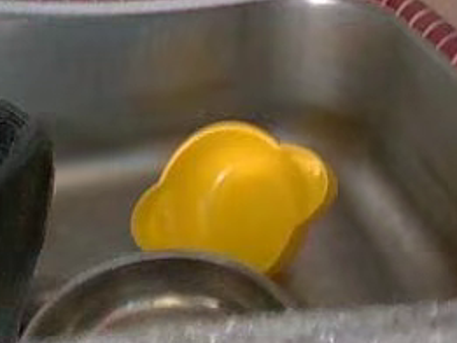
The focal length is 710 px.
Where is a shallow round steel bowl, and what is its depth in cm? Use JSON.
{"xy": [132, 291], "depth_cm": 43.2}
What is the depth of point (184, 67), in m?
0.532
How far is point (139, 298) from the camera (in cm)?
43.2
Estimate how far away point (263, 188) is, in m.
0.471
